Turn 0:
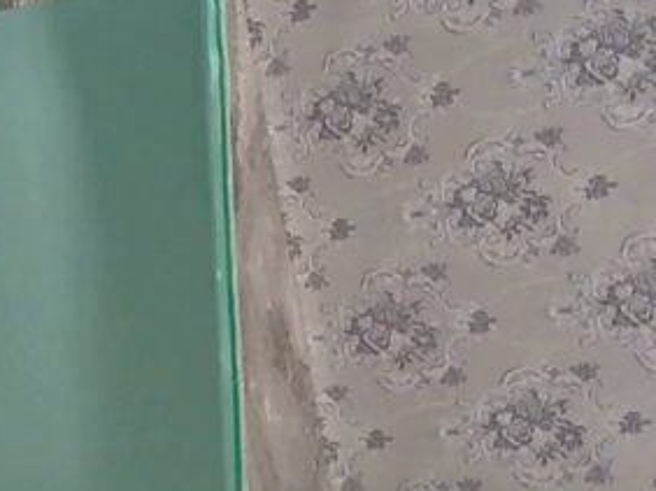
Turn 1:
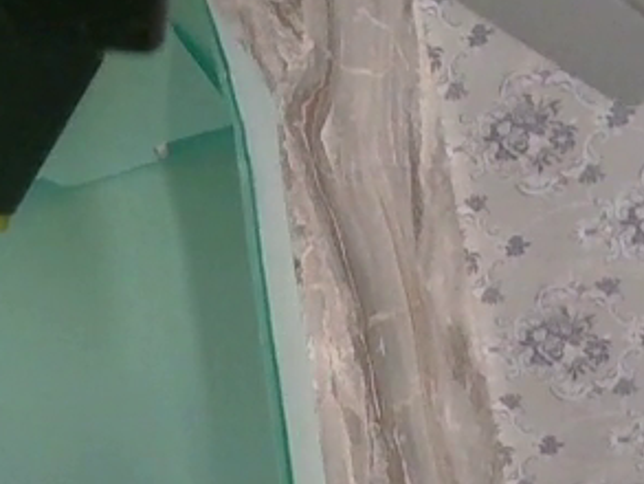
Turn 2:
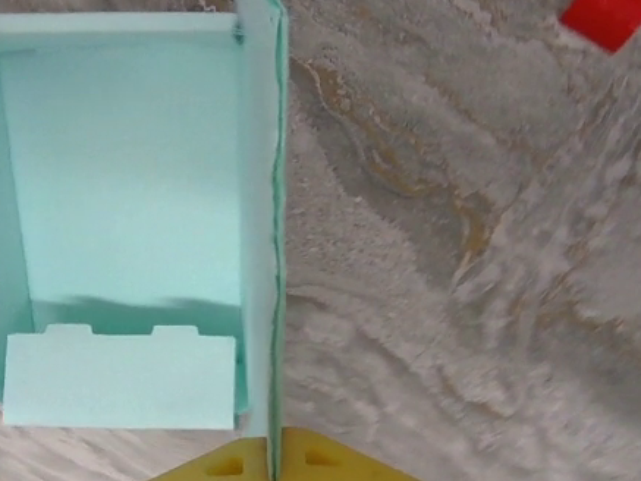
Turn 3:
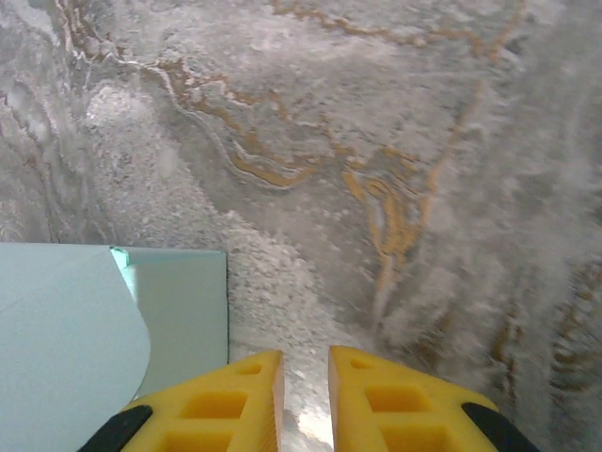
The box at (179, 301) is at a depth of 10.8 centimeters.
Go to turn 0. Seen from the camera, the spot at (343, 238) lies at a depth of 48.8 centimeters.
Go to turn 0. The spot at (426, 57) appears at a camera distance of 46.3 centimeters.
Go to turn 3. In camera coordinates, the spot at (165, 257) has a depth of 10.5 centimeters.
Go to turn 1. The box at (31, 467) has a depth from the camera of 15.1 centimeters.
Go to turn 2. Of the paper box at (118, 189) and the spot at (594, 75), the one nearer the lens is the paper box at (118, 189).
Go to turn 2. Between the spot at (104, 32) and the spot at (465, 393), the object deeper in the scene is the spot at (465, 393).
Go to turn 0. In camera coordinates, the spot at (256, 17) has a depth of 48.7 centimeters.
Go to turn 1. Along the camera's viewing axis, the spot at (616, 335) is 45.9 centimeters out.
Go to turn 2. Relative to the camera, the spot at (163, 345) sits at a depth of 23.8 centimeters.
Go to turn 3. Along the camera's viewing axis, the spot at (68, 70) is 18.5 centimeters out.
